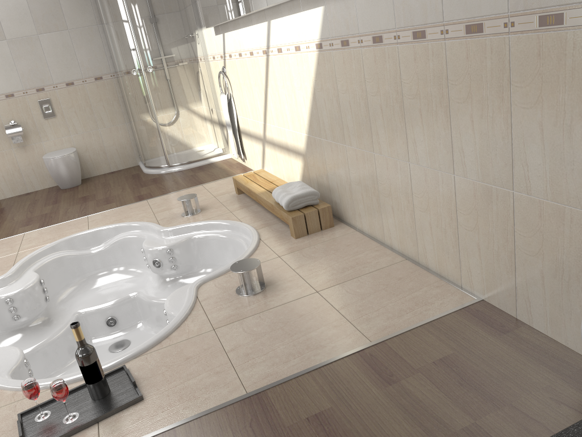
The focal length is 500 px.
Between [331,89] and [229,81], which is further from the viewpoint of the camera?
[229,81]

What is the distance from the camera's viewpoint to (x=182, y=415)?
1.70 meters

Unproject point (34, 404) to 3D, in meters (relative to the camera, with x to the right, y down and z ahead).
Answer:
(-0.97, 0.70, 1.91)

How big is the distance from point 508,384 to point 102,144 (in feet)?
17.2

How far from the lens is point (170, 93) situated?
5053mm

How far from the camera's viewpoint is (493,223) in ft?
6.05

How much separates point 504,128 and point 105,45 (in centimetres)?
497

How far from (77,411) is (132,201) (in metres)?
2.84

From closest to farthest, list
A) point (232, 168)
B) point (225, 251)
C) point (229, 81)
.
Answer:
point (225, 251) → point (229, 81) → point (232, 168)

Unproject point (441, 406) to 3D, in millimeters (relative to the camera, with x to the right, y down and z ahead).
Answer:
(457, 571, 1532)

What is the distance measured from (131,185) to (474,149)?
3.95 m

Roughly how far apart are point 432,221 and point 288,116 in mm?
1590

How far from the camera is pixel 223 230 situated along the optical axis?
345 centimetres

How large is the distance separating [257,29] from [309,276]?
1.96 metres

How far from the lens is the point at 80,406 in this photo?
1.83 metres

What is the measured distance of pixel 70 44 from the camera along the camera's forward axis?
537 centimetres

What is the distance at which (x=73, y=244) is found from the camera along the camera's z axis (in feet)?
12.3

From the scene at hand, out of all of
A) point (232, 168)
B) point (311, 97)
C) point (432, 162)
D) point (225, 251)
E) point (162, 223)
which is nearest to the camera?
point (432, 162)

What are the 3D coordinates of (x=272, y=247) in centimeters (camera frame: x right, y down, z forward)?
(-11, 17, 292)

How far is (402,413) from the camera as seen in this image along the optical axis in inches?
60.4

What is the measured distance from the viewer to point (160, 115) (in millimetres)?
5108

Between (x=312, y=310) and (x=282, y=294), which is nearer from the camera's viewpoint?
(x=312, y=310)

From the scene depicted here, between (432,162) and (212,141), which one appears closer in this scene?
(432,162)
